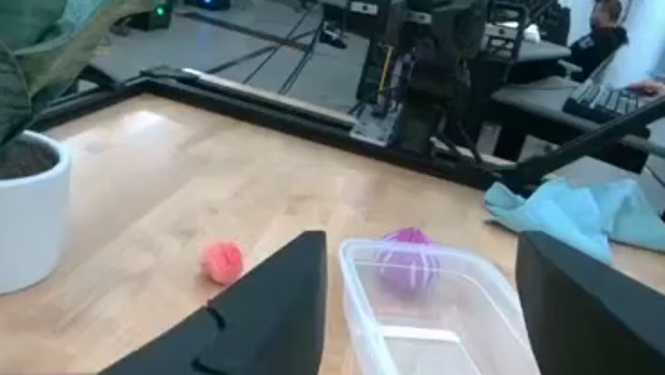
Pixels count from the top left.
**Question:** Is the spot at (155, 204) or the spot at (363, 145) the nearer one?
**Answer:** the spot at (155, 204)

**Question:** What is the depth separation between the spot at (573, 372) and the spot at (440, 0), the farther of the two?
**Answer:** 19.2 inches

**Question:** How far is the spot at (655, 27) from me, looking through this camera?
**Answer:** 150.4 inches

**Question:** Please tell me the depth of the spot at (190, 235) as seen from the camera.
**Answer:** 18.7 inches

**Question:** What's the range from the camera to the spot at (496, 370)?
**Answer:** 15.5 inches

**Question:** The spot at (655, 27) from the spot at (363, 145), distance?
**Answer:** 154.0 inches

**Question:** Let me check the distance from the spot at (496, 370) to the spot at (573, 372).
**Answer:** 13.2 inches

